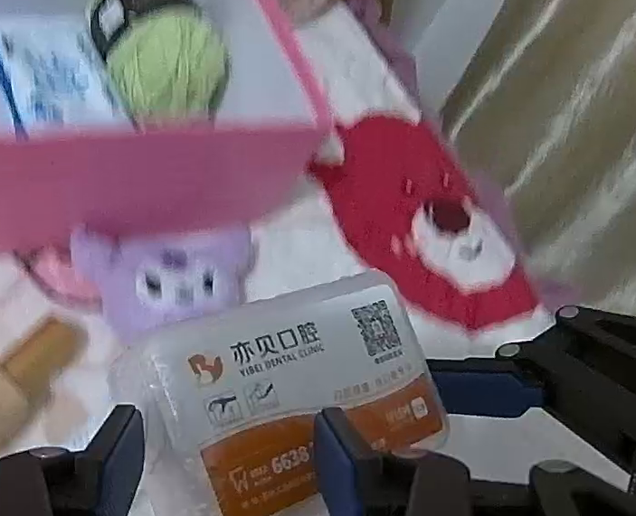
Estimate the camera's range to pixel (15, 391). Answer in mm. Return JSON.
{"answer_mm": 291}
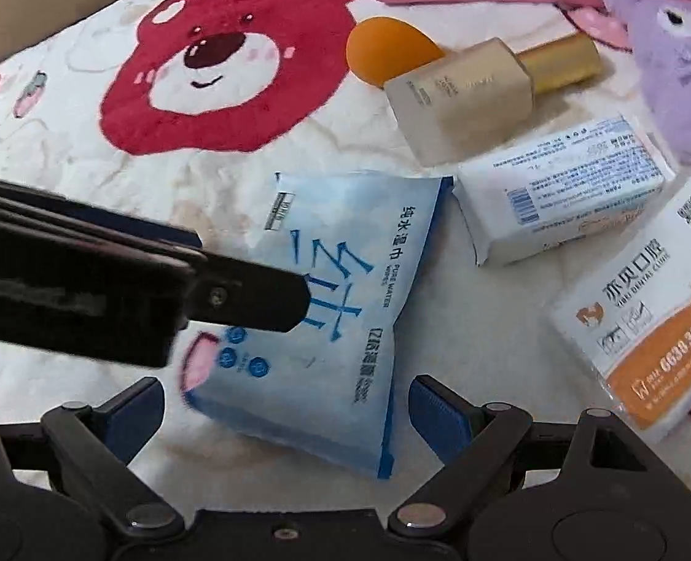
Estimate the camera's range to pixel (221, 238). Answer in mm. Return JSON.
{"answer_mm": 213}
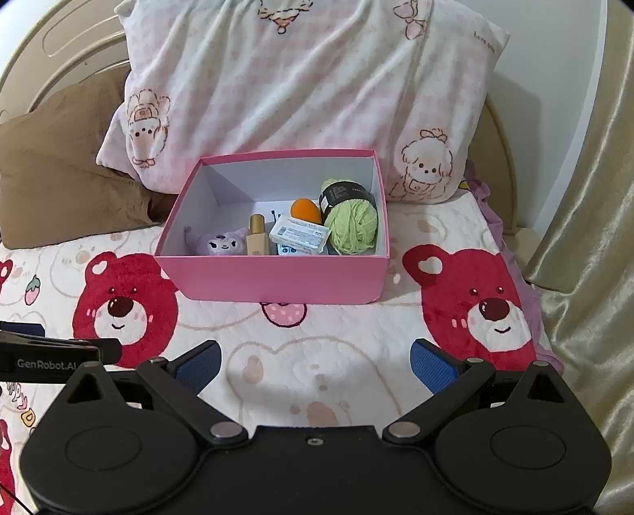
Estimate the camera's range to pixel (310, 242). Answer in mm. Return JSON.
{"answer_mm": 412}
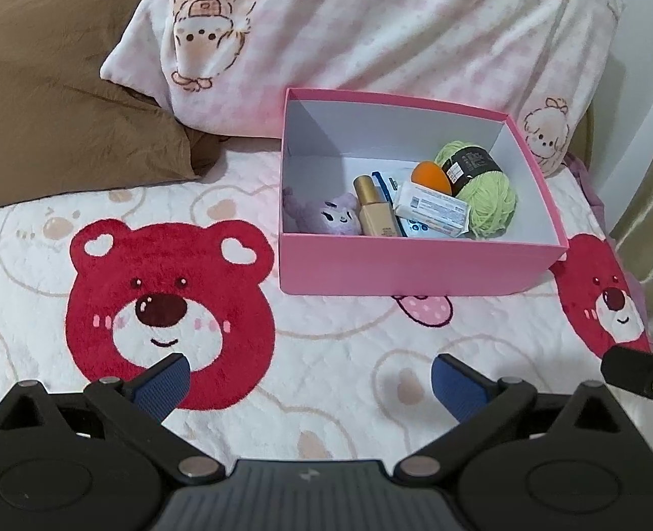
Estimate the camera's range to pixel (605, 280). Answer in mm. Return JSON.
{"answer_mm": 429}
